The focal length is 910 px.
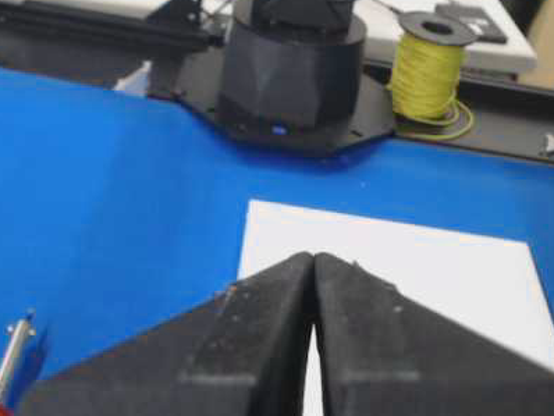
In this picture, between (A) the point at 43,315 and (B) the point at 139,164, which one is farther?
(B) the point at 139,164

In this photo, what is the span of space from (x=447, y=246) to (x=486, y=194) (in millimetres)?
104

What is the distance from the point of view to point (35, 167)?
0.685 m

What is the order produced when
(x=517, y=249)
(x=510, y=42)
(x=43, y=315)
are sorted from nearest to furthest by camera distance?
(x=43, y=315) → (x=517, y=249) → (x=510, y=42)

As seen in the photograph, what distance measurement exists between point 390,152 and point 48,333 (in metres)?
0.365

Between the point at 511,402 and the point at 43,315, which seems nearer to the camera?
the point at 511,402

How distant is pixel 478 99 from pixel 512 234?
0.770 feet

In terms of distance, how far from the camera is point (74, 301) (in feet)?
1.879

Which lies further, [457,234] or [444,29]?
[444,29]

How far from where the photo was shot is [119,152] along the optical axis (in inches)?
28.41

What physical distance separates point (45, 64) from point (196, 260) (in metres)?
0.305

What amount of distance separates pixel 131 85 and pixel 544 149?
386mm

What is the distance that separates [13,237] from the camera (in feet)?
2.020

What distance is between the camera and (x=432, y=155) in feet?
2.625

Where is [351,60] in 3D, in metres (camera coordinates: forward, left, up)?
(0.737, -0.061, 0.120)

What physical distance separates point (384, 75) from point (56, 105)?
0.316 meters

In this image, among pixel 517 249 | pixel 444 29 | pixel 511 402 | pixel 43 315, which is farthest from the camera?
pixel 444 29

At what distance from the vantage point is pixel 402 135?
80.7 centimetres

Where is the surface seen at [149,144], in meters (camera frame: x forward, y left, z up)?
(0.738, 0.103, 0.052)

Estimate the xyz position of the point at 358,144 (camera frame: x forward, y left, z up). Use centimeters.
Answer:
(75.3, -6.8, 5.3)

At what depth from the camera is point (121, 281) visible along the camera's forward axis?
0.595 metres

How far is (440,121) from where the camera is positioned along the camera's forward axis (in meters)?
0.830

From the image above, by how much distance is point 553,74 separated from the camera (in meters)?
2.657
